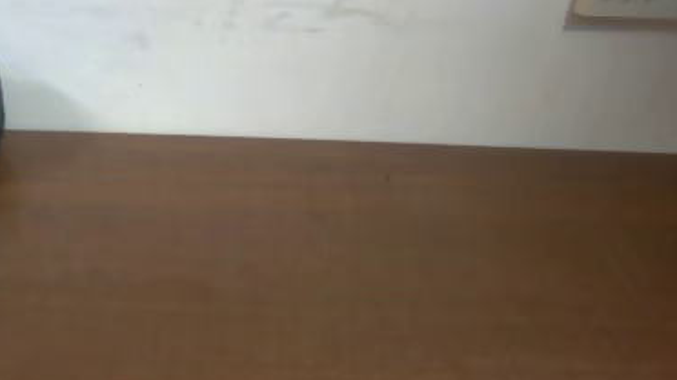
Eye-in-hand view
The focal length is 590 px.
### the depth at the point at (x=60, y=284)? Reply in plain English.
The depth at the point at (x=60, y=284) is 37.2 cm.

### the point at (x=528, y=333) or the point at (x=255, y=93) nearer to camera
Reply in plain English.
Depth-wise, of the point at (x=528, y=333) and the point at (x=255, y=93), the nearer is the point at (x=528, y=333).

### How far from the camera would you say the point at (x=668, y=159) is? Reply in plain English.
Along the camera's viewing axis, the point at (x=668, y=159) is 70.3 cm out.

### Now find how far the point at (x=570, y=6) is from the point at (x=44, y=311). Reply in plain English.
The distance separating the point at (x=44, y=311) and the point at (x=570, y=6) is roughly 54.9 cm.

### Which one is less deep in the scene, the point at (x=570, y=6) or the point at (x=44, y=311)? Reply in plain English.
Of the point at (x=570, y=6) and the point at (x=44, y=311), the shallower in depth is the point at (x=44, y=311).

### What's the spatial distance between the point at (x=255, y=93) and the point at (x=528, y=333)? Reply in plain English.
In the real scene, the point at (x=255, y=93) and the point at (x=528, y=333) are separated by 35.2 cm, point to point.

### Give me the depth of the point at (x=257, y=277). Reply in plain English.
The point at (x=257, y=277) appears at a camera distance of 40.9 cm.

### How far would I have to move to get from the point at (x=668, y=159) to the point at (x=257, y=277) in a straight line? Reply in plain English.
The point at (x=668, y=159) and the point at (x=257, y=277) are 51.0 cm apart.

